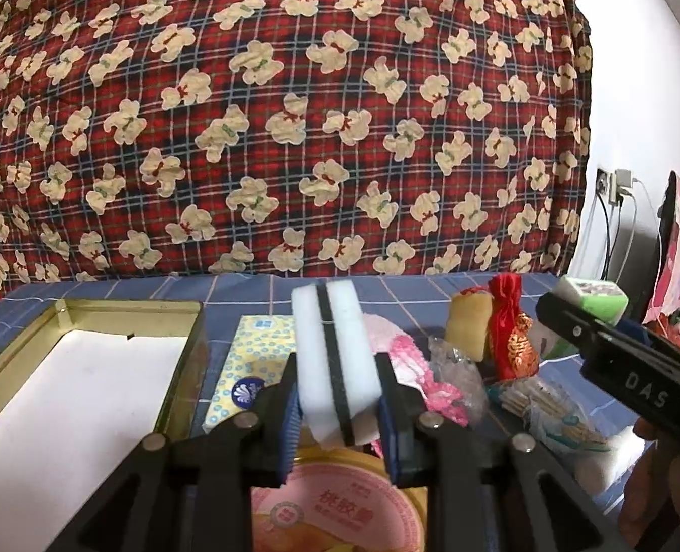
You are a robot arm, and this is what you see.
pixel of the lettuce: no lettuce in view
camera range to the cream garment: not visible
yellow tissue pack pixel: [252, 368]
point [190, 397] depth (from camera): 7.8 in
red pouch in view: yes
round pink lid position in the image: [337, 519]
